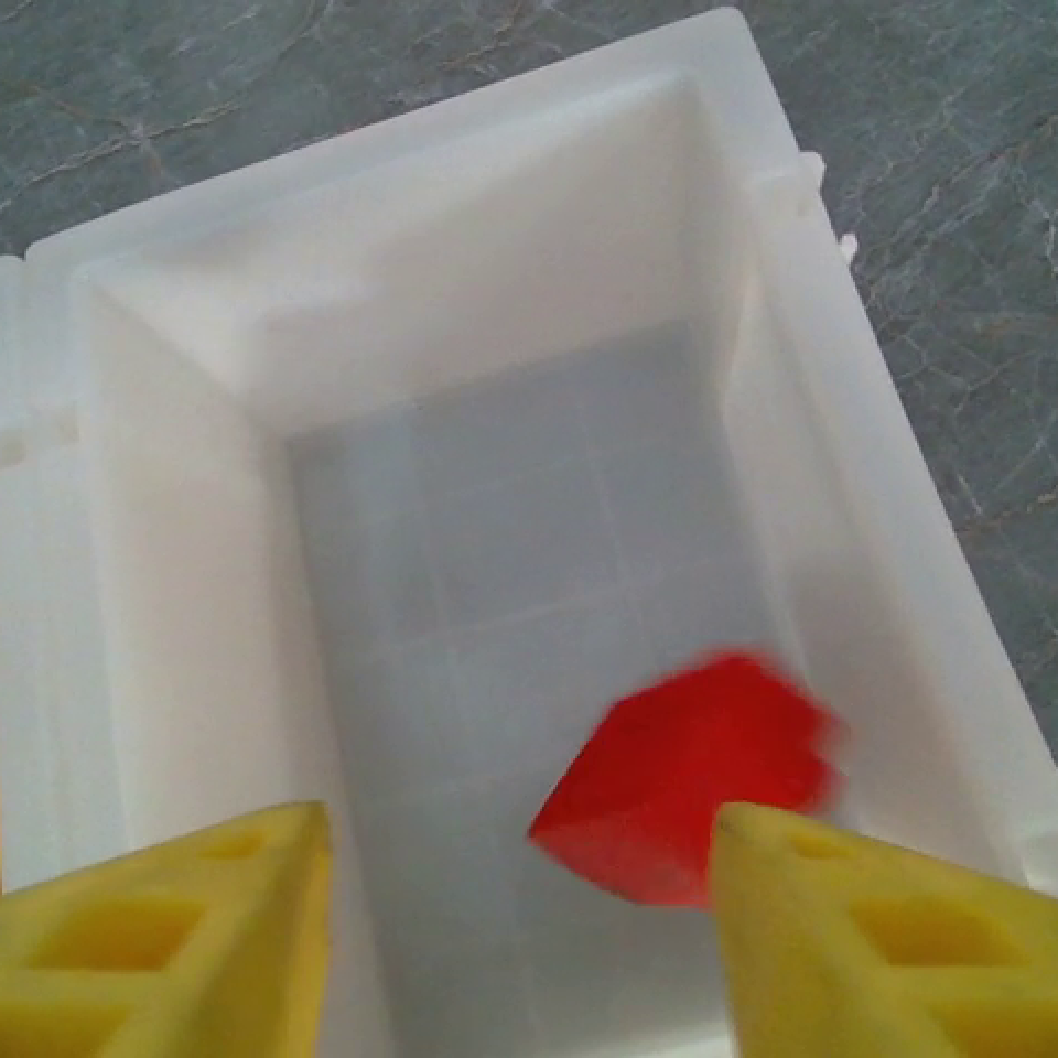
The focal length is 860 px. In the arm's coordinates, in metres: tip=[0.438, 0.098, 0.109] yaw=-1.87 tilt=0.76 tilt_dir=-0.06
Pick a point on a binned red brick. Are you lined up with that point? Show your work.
Binned red brick: at (688, 774)
Spot straight below the gripper: (593, 820)
Error right in the image ~ 0.016 m
Error up in the image ~ 0.007 m
Image right, in the arm's axes = (cos(yaw), sin(yaw)) = (cos(-1.87), sin(-1.87)) = (-0.295, -0.956)
Image up, in the arm's axes = (-sin(yaw), cos(yaw)) = (0.956, -0.295)
Move = error right * image right + error up * image up = 0.016 * (-0.295, -0.956) + 0.007 * (0.956, -0.295) = (0.002, -0.017) m
Target = tip + move = (0.438, 0.098) + (0.002, -0.017) = (0.440, 0.081) m
Length of the move = sqrt(0.002**2 + (-0.017)**2) = 0.017 m
Lined up (within 0.02 m)? 0.017 < 0.02, so yes
